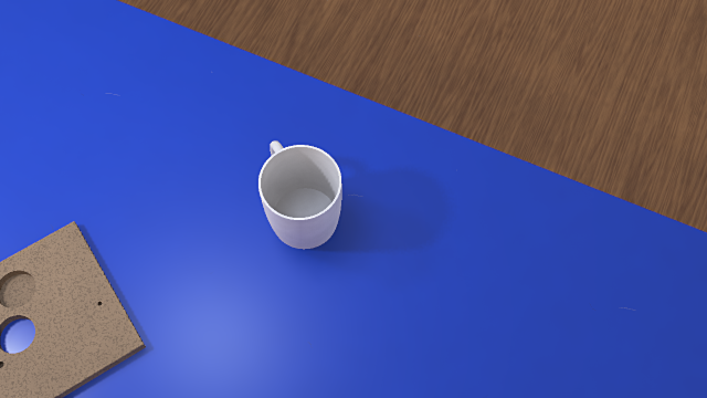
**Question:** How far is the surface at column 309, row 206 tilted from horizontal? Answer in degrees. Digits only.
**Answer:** 0

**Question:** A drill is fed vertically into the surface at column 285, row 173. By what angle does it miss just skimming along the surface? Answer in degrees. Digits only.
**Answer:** 3

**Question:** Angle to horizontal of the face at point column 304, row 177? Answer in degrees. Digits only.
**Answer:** 85

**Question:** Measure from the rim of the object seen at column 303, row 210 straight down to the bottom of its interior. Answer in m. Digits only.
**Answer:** 0.089

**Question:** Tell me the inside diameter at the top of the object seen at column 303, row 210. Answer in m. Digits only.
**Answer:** 0.080

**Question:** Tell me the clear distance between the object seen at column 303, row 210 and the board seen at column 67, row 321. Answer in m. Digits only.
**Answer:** 0.176

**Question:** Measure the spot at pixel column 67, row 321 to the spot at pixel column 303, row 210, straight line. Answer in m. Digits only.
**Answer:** 0.273

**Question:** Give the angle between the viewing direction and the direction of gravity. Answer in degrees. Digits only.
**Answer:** 24

